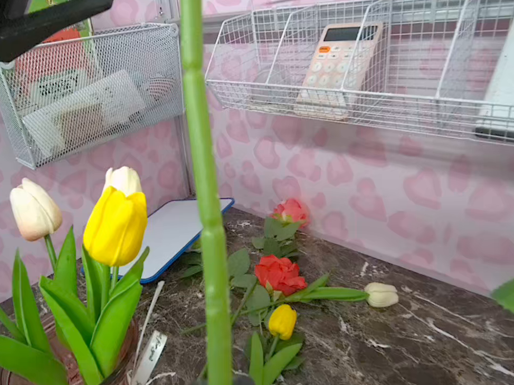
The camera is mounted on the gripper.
After turning the picture upside down, would the small yellow tulip located at column 285, row 315 end up nearer the top edge than the white tulip located at column 35, row 210? Answer: yes
Splitting the image down the middle and listing items per half, on which half's list, left or right, does the white tulip located at column 35, row 210 not appear? Answer: right
Which direction word would guide someone correctly about where the small yellow tulip located at column 285, row 315 is relative to the white tulip located at column 35, row 210, right or left? Answer: right
Would an on-camera flash light the white tulip located at column 35, row 210 less strongly than the small yellow tulip located at column 285, row 315? Answer: no
